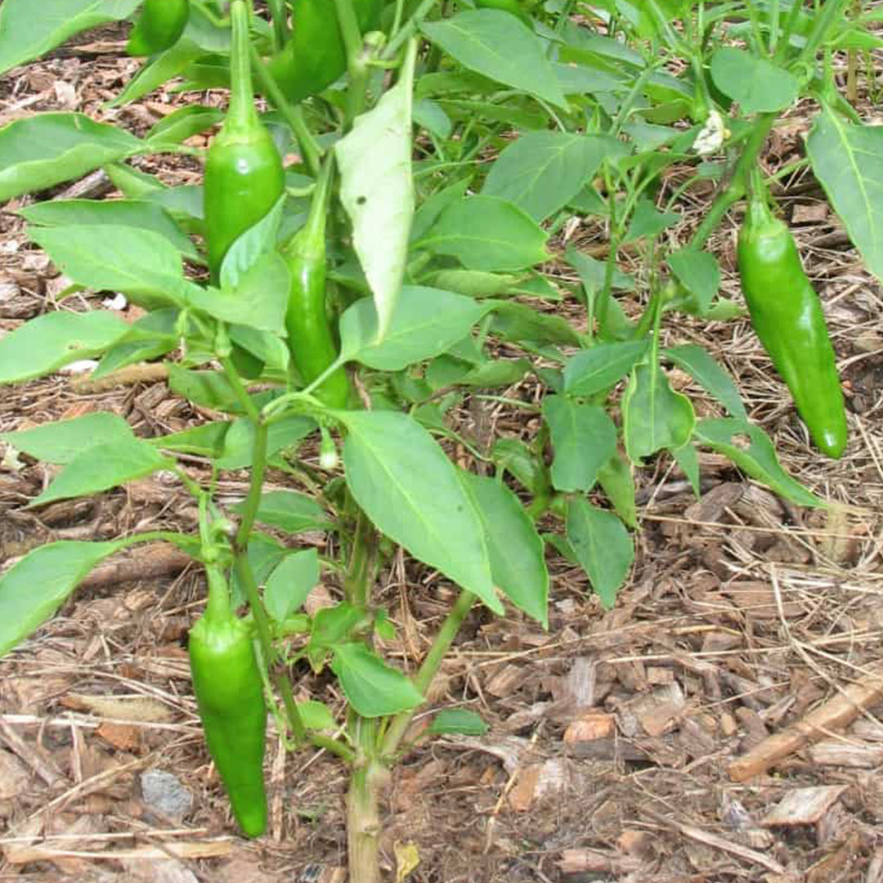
object length the hanging green pepper near (791, 323) = 120 mm
d(the pepper stem near (217, 595), the hanging green pepper near (791, 323)) = 267 mm
the plant stem near (430, 669) vs the pepper stem near (217, 595) nearer = the pepper stem
camera depth of the hanging green pepper near (791, 323) = 838 mm
the hanging green pepper near (791, 323) width across = 29 mm
the pepper stem near (217, 595) - width = 7 mm
